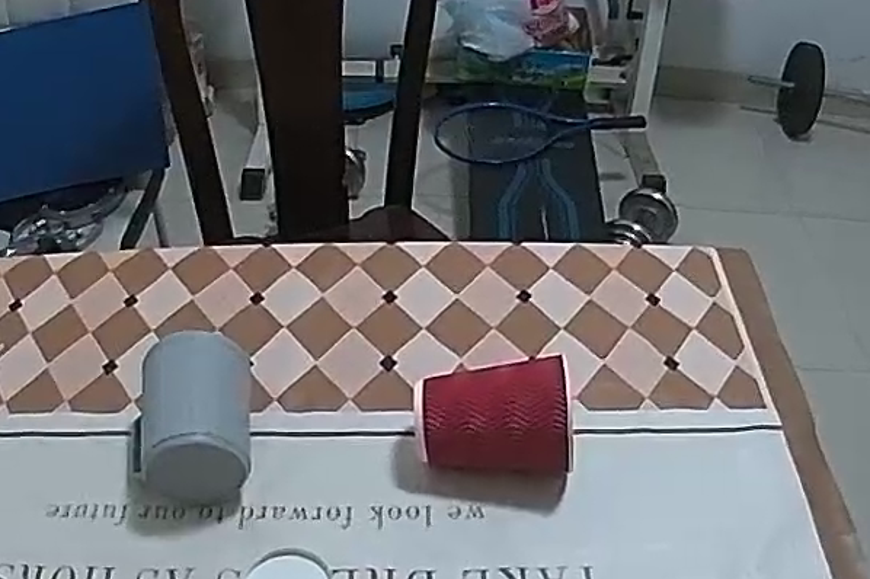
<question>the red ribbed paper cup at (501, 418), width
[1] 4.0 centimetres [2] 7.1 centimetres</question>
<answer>[2] 7.1 centimetres</answer>
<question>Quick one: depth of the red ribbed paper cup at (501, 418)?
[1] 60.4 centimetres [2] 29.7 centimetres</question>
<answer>[1] 60.4 centimetres</answer>
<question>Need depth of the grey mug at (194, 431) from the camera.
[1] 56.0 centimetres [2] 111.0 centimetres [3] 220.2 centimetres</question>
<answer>[1] 56.0 centimetres</answer>
